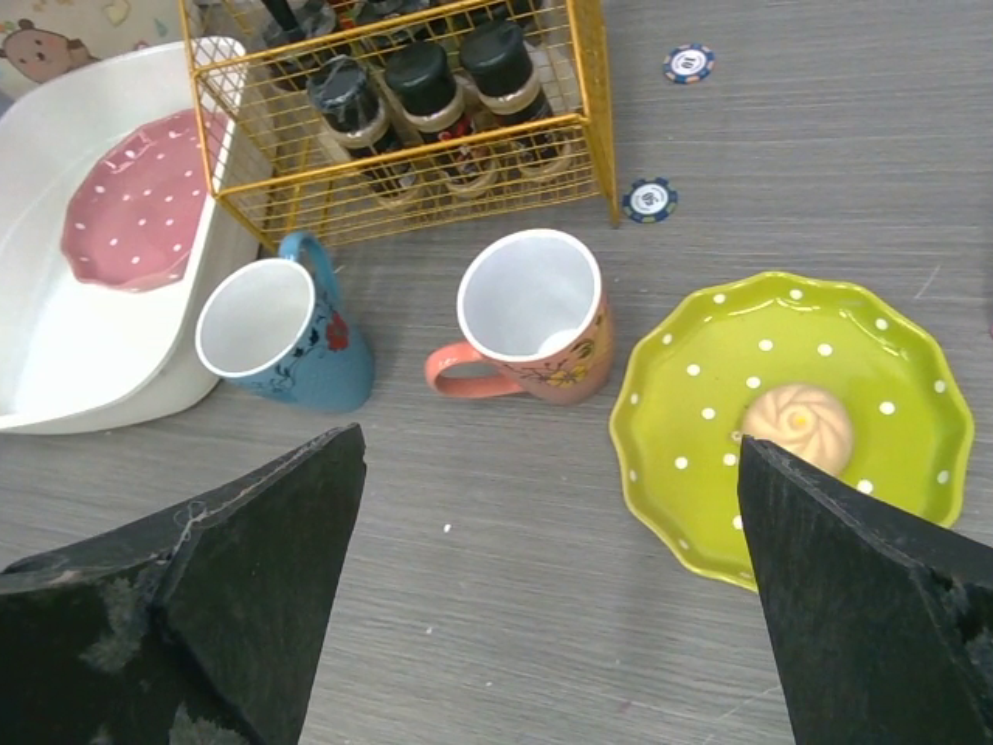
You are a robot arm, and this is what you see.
With pixel rows counted downward from the top edge, which has the larger row number, the dark bottle seen at (418,73) or the mug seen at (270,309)? The mug.
If this photo were printed across a two-page spread, which page would the mug be on, right or left? Left.
Pulling a blind down over this picture from the top, which disappears first: the mug or the dark bottle seen at (418,73)? The dark bottle.
Would you disagree or agree with calling it a mistake to say the mug is left of the gripper from the camera's view? Disagree.
If the gripper was sweeping rightward in the camera view to line up with the dark bottle seen at (418,73) and stopped now, which describes its error, overshot or stopped short? Overshot.
